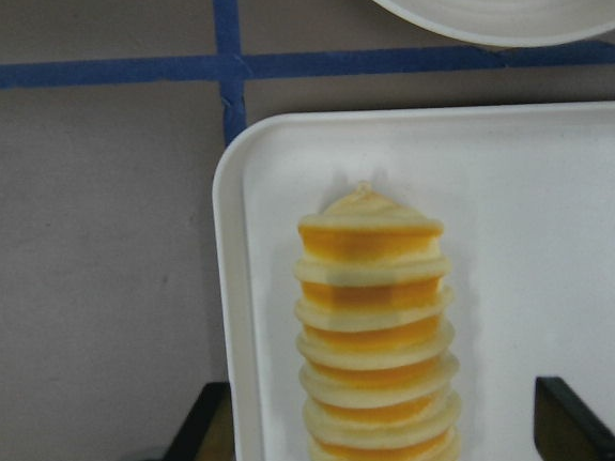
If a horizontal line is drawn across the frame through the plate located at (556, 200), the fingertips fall below it.
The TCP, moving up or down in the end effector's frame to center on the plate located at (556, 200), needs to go 5.8 centimeters up.
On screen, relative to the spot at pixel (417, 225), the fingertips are lower.
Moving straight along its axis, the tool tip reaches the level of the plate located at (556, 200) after 6.6 centimeters.
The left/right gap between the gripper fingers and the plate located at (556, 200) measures 8.3 centimeters right.
